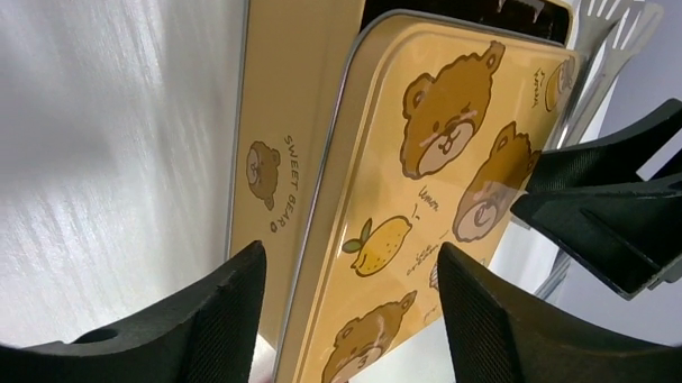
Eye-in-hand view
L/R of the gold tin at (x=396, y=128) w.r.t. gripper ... right
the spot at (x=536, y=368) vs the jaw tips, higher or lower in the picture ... lower
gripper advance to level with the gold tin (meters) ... 0.03
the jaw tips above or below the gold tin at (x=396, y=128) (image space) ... below
